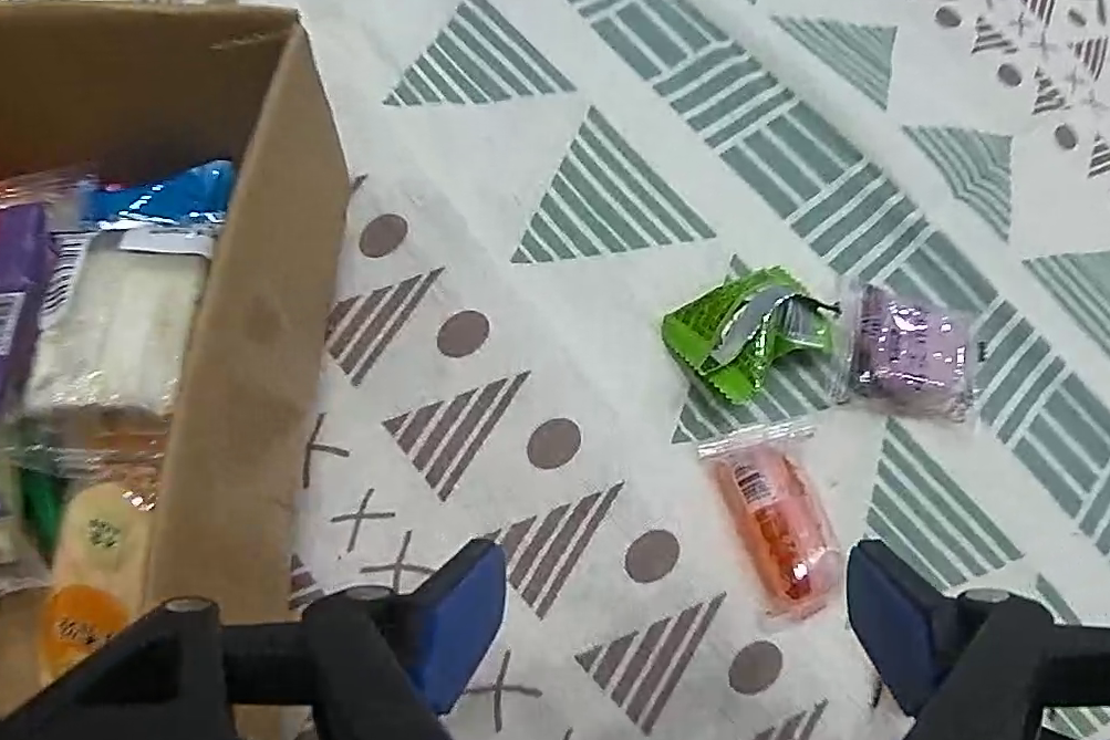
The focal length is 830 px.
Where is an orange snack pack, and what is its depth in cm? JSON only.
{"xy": [777, 519], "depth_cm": 25.8}
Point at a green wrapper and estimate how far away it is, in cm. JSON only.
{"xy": [744, 336], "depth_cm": 26.8}
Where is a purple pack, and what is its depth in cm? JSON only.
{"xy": [904, 353], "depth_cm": 28.9}
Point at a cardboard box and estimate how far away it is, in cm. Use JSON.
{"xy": [290, 242], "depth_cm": 19.4}
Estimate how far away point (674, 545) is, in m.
0.252
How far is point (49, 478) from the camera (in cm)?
17.0
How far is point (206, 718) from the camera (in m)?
0.064
